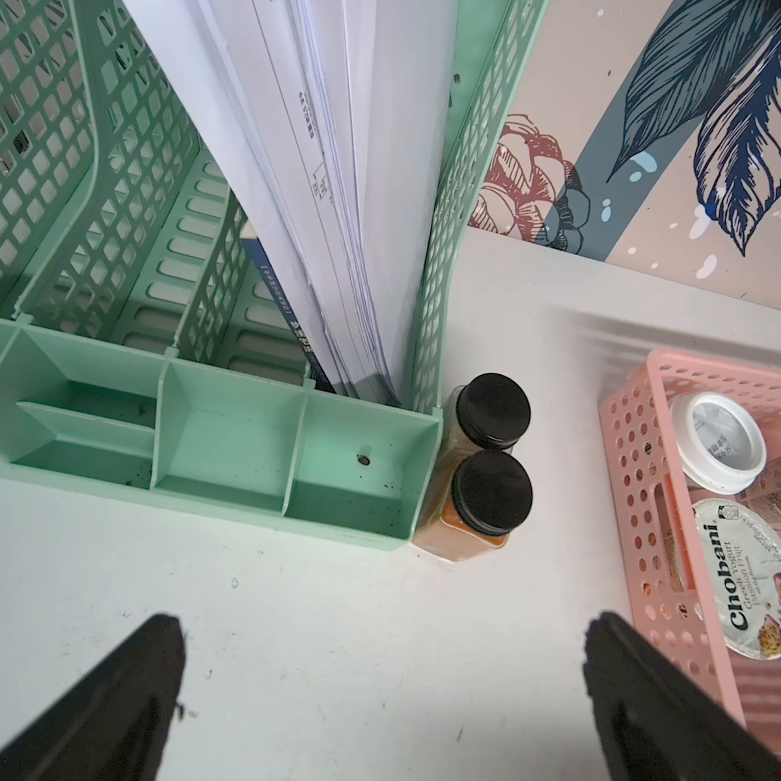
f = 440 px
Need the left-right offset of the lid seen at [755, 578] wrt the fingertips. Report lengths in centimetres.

About 25.4 centimetres right.

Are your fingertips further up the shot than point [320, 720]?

Yes.

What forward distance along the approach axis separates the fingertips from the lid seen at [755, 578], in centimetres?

About 14.9 centimetres, forward only.

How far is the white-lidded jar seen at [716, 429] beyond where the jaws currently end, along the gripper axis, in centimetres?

About 21.5 centimetres.

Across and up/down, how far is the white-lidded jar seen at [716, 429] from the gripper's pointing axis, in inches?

Shift 9.8 inches right and 3.6 inches down.

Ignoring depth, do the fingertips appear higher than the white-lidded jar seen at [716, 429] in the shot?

No.

